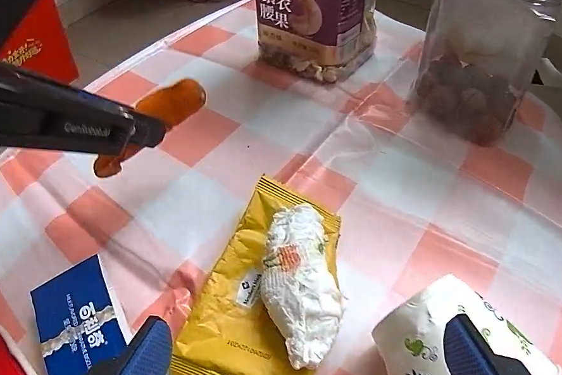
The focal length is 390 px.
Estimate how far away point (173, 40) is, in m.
0.402
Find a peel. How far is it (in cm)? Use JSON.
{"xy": [178, 99], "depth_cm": 22.6}
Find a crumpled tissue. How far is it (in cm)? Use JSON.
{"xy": [304, 292], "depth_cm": 19.3}
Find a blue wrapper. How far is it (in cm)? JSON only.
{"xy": [77, 318], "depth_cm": 19.1}
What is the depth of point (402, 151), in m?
0.296
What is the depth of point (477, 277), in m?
0.235
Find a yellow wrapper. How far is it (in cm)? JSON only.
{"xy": [235, 311], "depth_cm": 21.1}
